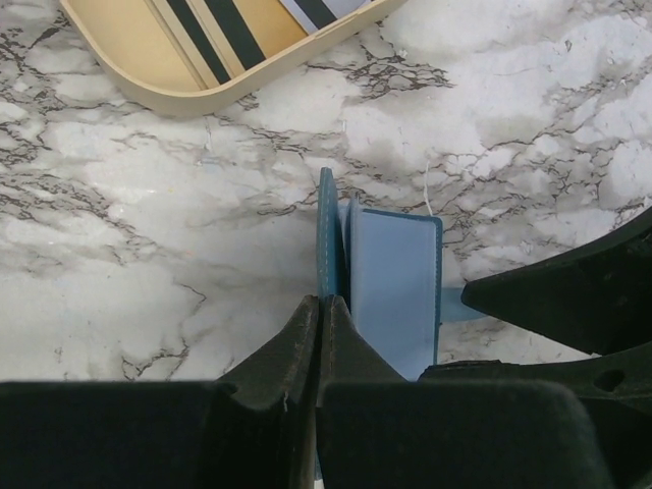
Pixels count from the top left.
Comparing the tan oval tray located at (184, 102) with pixel (445, 124), the nearer to the camera is the tan oval tray located at (184, 102).
Along the camera's viewing axis, pixel (149, 71) is 21.3 cm out.
The depth of pixel (537, 145) is 29.2 cm.
Straight-line distance, the tan oval tray located at (184, 102) to pixel (267, 245): 8.2 cm.
The distance between the lens and pixel (532, 103) is 29.1 cm.
In camera coordinates, pixel (267, 245) has a depth of 23.6 cm.
The range from the camera to pixel (174, 437) is 3.2 cm.
